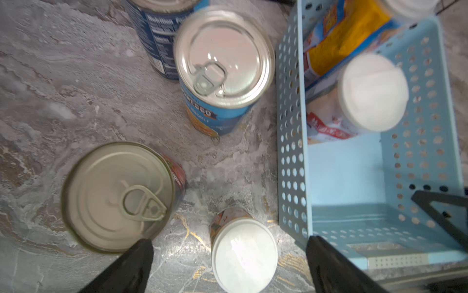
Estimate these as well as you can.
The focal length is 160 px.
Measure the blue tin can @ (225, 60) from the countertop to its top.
11 centimeters
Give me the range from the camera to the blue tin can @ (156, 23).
14 centimeters
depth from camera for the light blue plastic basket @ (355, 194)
26 centimeters
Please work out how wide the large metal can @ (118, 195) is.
7 centimeters
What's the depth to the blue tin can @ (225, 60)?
14 centimeters
